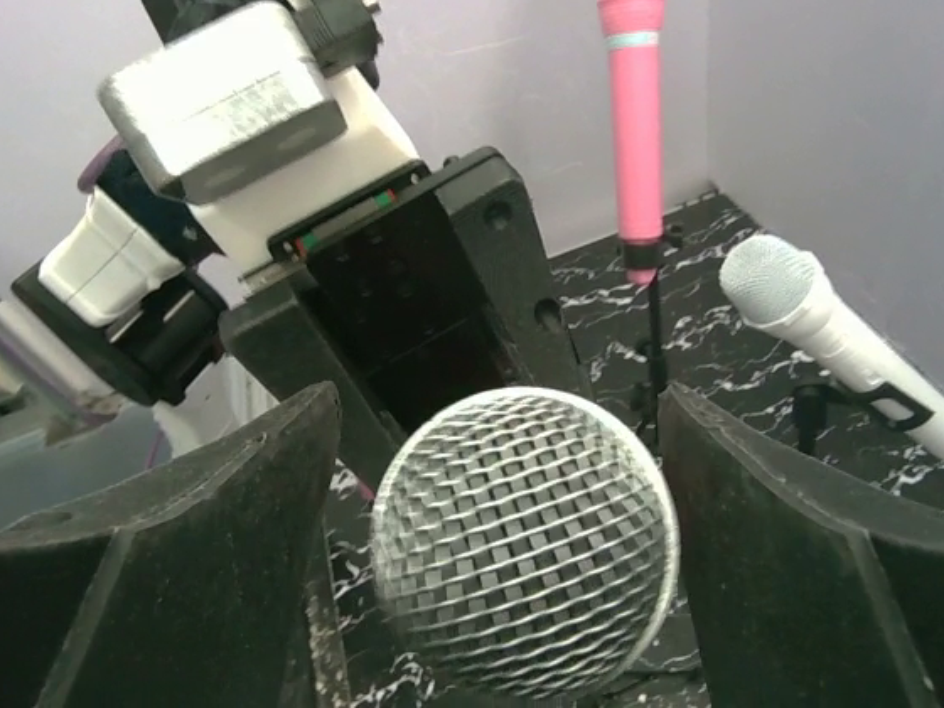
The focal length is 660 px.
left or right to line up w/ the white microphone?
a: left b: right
b: right

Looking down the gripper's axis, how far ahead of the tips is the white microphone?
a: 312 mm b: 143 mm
b: 143 mm

